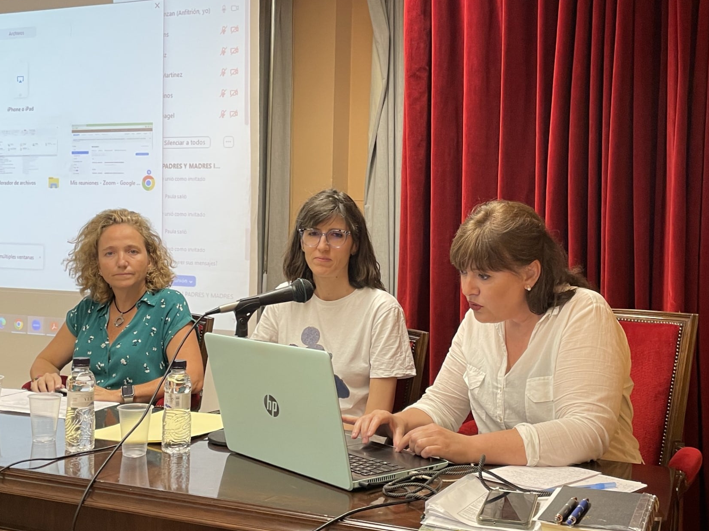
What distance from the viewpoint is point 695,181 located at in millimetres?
2245

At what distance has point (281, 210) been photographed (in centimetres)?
359

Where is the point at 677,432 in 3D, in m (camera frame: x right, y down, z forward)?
(0.77, 0.40, 1.88)

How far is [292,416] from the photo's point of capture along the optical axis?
4.24 feet

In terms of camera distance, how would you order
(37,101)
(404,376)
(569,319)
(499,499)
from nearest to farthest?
1. (499,499)
2. (569,319)
3. (404,376)
4. (37,101)

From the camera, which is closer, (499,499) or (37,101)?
(499,499)

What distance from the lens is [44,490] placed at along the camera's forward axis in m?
1.29

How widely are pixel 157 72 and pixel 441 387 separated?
2034mm

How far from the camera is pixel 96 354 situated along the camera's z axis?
92.7 inches

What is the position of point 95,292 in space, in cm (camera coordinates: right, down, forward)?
(-82, 9, 249)

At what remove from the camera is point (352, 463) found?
1.35 m

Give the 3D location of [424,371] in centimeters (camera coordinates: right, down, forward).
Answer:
(24, 37, 276)

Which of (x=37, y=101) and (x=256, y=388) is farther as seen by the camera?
(x=37, y=101)

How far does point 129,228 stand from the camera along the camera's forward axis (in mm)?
2448

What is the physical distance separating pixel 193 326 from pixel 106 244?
0.94 meters

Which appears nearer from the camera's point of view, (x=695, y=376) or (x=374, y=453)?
(x=374, y=453)

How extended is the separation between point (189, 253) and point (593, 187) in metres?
1.63

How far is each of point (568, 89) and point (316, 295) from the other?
101 cm

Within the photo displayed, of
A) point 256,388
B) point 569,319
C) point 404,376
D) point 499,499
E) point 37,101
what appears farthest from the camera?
point 37,101

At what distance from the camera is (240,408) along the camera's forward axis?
4.65 ft

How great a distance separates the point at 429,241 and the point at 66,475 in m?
1.68

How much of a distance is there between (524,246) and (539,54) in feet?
3.42

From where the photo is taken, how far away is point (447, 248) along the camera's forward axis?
2.64 metres
